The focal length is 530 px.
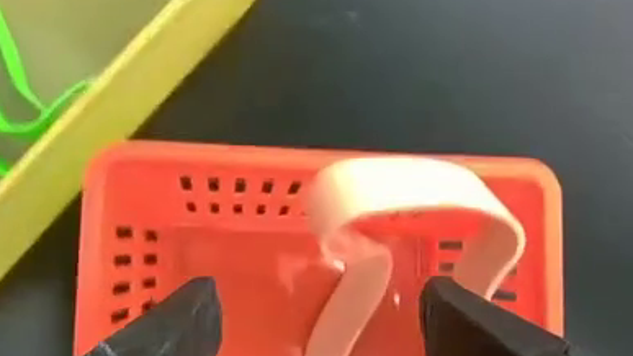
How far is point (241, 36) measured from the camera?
19.2cm

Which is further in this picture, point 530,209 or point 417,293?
point 417,293

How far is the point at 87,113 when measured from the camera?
0.118 metres

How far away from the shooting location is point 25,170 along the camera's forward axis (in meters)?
0.110

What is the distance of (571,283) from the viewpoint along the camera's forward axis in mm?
197

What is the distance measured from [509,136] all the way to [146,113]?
13.0cm

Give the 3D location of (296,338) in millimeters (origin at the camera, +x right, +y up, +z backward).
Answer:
(-7, -53, -172)

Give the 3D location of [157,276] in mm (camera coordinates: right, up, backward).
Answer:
(-48, -30, -157)

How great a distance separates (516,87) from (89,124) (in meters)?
0.153

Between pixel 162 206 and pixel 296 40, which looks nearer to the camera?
pixel 162 206

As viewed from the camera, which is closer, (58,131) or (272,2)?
(58,131)

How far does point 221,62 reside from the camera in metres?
0.189

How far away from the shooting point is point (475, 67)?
20.4 cm

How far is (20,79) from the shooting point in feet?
0.558

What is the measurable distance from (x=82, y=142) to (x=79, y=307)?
0.042m

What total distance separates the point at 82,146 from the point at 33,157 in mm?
25

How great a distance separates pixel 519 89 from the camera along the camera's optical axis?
0.206 meters
